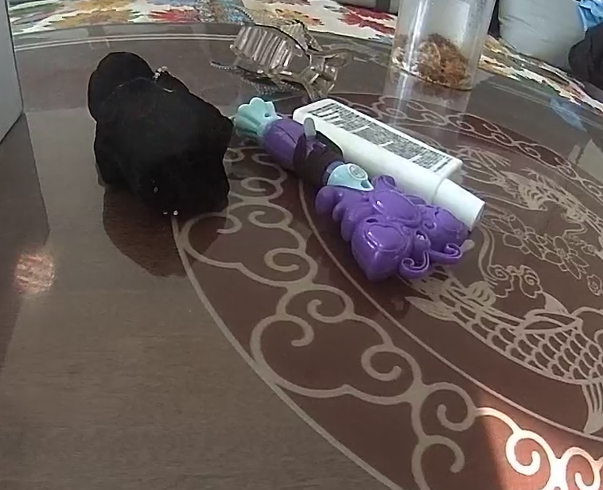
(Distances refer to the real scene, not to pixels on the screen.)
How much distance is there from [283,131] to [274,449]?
14.9 centimetres

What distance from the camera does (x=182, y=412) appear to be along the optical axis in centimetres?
12.4

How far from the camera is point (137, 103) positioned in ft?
0.60

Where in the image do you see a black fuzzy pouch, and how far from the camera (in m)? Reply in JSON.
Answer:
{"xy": [157, 142], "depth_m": 0.177}

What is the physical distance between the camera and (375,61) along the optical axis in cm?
43.9

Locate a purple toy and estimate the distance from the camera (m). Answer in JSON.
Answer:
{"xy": [384, 218], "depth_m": 0.182}

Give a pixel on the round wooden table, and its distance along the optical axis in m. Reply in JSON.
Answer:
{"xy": [161, 472], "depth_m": 0.109}

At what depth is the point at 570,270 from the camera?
229 millimetres

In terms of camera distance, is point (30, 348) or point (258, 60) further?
point (258, 60)

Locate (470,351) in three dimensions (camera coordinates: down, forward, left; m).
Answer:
(0.034, 0.166, -0.061)

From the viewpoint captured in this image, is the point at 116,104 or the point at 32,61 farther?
the point at 32,61

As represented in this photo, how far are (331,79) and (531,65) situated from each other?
3.470ft

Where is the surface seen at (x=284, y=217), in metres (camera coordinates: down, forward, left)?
(-0.011, 0.205, 0.007)

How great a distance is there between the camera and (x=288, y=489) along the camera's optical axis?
0.11m

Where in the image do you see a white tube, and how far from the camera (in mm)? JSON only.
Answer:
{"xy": [384, 154], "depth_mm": 234}

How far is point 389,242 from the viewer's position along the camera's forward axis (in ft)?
0.56

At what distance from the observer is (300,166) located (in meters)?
0.22

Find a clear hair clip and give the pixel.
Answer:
(273, 51)

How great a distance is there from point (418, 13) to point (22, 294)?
1.324ft

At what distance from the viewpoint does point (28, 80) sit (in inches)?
12.37

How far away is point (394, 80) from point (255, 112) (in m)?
0.20

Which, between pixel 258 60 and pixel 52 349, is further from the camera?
pixel 258 60
